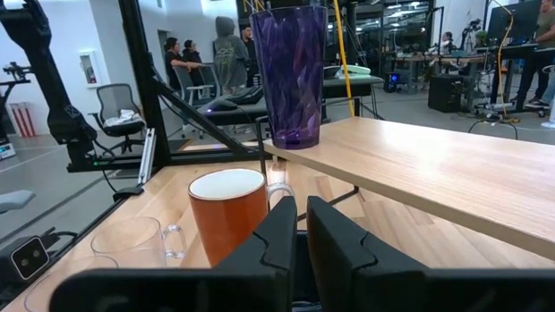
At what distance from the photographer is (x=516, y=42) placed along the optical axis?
3.117 meters

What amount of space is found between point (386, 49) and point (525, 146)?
4.602 meters

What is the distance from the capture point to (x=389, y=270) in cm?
5.7

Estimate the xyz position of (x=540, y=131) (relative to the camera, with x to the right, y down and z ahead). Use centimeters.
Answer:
(256.6, -23.6, 279.5)

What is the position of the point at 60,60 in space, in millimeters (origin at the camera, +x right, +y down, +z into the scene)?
(-2802, -1236, 3711)

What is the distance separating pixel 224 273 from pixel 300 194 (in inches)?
21.60

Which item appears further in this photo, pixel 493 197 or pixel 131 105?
pixel 131 105

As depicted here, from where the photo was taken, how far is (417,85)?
15.171 ft

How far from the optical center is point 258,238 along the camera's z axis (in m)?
0.071

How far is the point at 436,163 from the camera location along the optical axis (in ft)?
0.938

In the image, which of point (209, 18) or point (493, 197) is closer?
point (493, 197)

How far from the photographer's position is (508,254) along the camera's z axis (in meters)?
0.380

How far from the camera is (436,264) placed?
0.375 m

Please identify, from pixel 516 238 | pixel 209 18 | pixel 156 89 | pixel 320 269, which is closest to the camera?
pixel 320 269

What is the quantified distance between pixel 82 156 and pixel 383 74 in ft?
14.816

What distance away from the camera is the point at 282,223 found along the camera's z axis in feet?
0.266

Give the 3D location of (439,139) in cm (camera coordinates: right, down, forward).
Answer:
(20.2, -2.1, 35.7)

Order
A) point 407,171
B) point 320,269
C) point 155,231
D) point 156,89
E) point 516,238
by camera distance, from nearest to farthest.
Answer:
1. point 320,269
2. point 516,238
3. point 407,171
4. point 155,231
5. point 156,89

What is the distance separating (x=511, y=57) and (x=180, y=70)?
12.743 feet

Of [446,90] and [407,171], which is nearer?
[407,171]

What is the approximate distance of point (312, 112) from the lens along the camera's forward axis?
0.361 metres

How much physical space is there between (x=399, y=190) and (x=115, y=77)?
468.9cm

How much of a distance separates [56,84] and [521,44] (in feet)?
13.446
